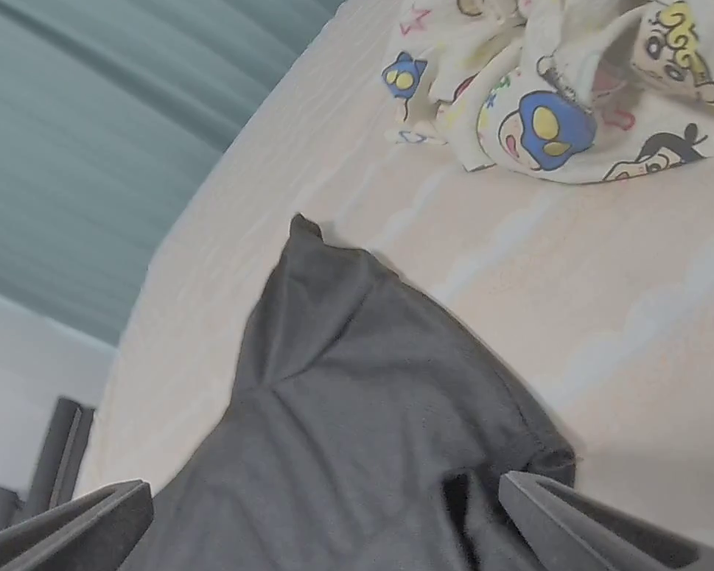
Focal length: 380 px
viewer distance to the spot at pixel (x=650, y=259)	13cm
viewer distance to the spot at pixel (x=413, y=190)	27cm
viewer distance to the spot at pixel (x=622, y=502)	10cm
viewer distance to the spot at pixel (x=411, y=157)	29cm
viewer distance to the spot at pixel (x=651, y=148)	14cm
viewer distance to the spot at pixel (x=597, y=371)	13cm
